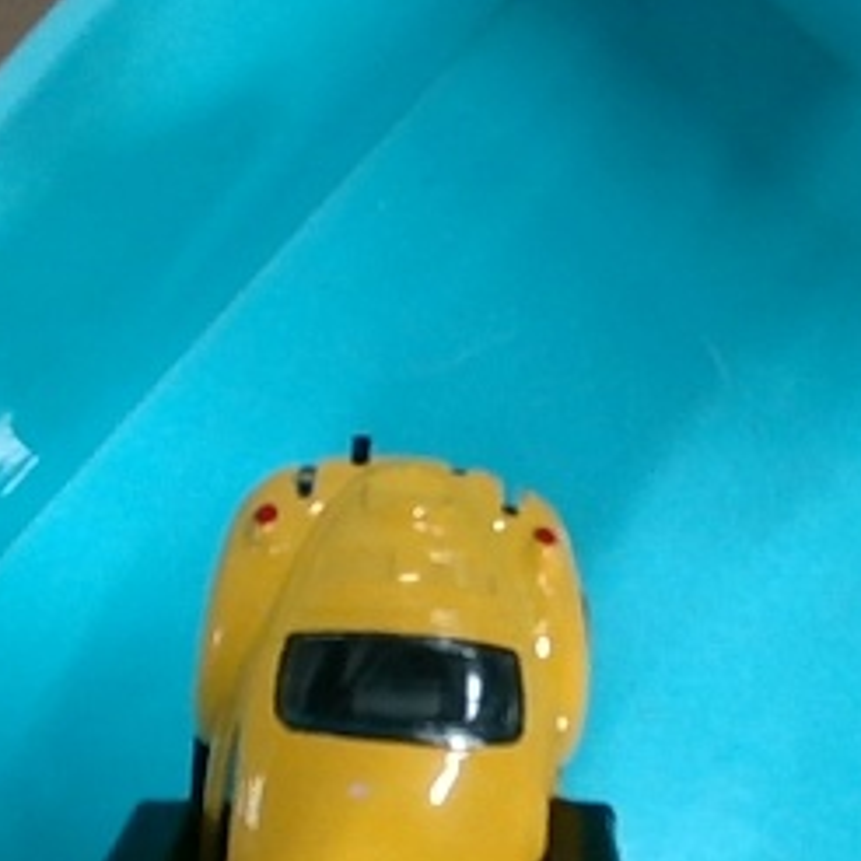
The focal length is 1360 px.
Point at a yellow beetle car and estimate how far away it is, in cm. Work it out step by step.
Pixel: (393, 684)
Opposite edges: (205, 827), (540, 858)
Size in pixels = sqrt((540 - 205)^2 + (858 - 827)^2) = 336 px
Actual size ≈ 3.7 cm
Distance from the camera = focal length * actual size / size in pixels = 1360 * 3.7 / 336 = 15.0 cm
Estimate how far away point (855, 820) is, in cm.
22.2
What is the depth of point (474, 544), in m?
0.156
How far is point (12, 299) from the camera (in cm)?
16.6
